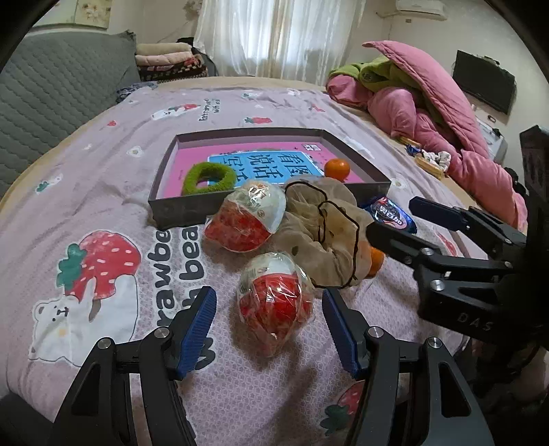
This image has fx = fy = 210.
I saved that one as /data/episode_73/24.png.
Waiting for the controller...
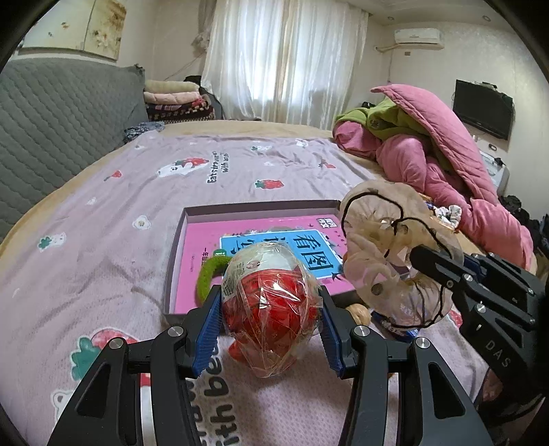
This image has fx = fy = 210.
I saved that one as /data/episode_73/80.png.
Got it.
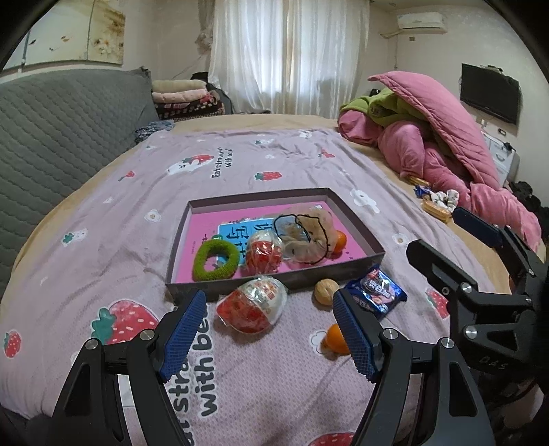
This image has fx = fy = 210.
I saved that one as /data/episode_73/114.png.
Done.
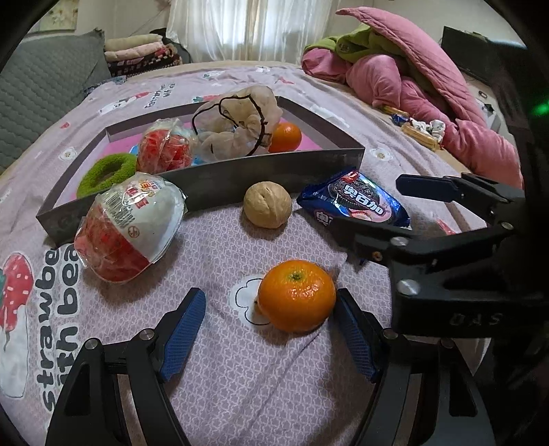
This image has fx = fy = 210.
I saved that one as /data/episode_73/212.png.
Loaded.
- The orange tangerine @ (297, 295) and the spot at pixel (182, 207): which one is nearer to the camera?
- the orange tangerine @ (297, 295)
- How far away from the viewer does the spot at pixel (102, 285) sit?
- about 10.4 cm
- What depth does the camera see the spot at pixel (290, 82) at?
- about 52.2 cm
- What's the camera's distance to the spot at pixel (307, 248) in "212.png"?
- about 14.0 cm
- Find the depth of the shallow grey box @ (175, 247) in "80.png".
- about 27.0 cm
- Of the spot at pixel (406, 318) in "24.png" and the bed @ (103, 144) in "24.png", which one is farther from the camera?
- the bed @ (103, 144) in "24.png"
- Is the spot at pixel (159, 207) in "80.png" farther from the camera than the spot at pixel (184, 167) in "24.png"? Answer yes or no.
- yes
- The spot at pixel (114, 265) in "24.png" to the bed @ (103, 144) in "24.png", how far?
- about 38.9 cm
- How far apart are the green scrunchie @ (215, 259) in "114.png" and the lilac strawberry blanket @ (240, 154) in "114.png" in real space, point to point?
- about 48.3 cm
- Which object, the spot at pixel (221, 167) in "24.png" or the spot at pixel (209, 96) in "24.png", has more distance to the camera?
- the spot at pixel (209, 96) in "24.png"
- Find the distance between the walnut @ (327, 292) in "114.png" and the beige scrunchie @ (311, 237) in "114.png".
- about 8.2 cm
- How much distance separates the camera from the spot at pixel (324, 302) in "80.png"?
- about 9.8 cm
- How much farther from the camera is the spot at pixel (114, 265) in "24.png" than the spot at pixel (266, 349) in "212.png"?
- 6.4 cm
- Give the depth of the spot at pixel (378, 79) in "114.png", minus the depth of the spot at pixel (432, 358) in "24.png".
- 53.1 cm
